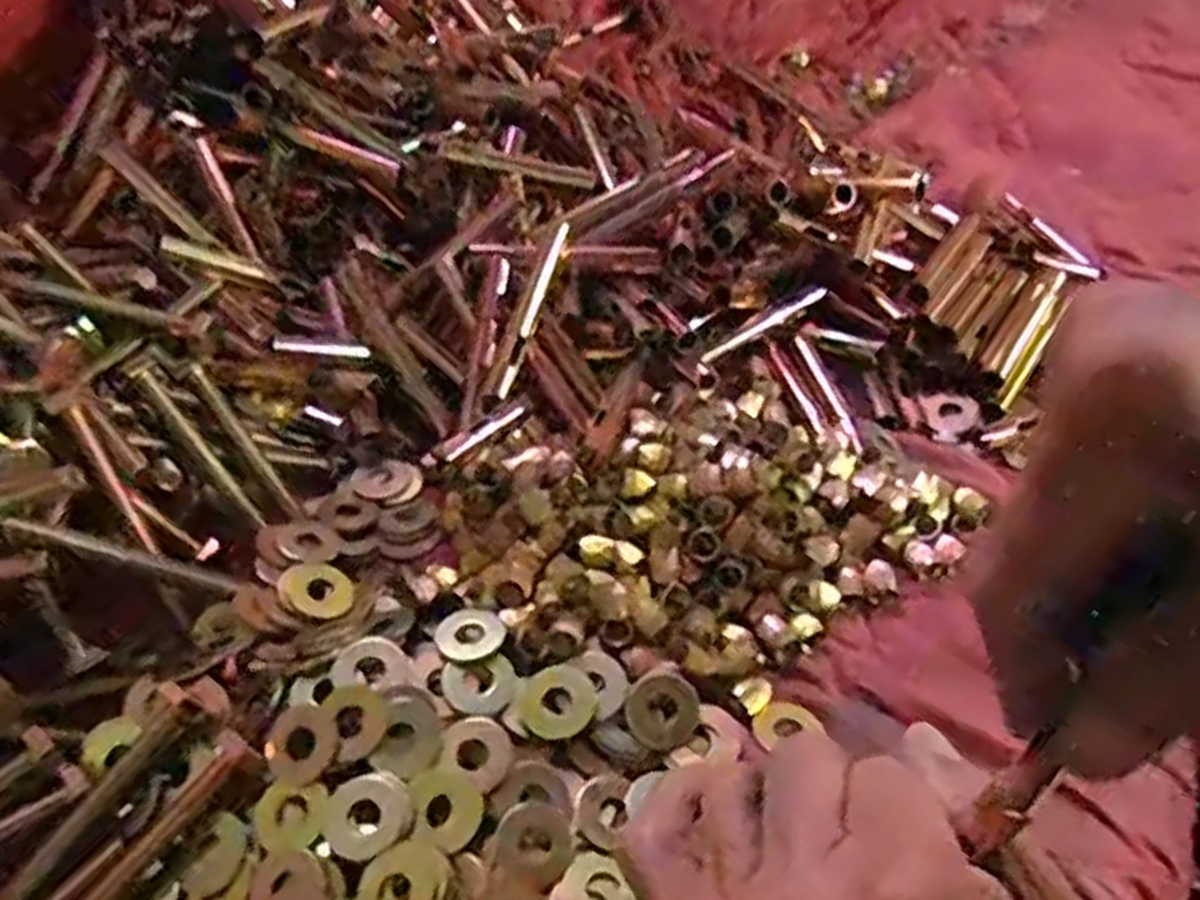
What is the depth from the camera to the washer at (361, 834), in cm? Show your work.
Edges: (323, 815), (412, 815)
True size parallel to the image plane ≈ 2.7 cm
Apparent size = 412 - 323 = 89 px
Focal length ≈ 980 px
Distance = focal length × true size / apparent size = 980 × 2.7 / 89 = 29.7 cm
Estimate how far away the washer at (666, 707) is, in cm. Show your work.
Edges: (662, 672), (662, 753)
True size parallel to the image plane ≈ 2.7 cm
Apparent size = 753 - 672 = 81 px
Distance = focal length × true size / apparent size = 980 × 2.7 / 81 = 32.7 cm
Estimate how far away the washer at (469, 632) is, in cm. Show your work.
Edges: (433, 635), (506, 635)
True size parallel to the image plane ≈ 2.6 cm
Apparent size = 506 - 433 = 73 px
Distance = focal length × true size / apparent size = 980 × 2.6 / 73 = 34.9 cm
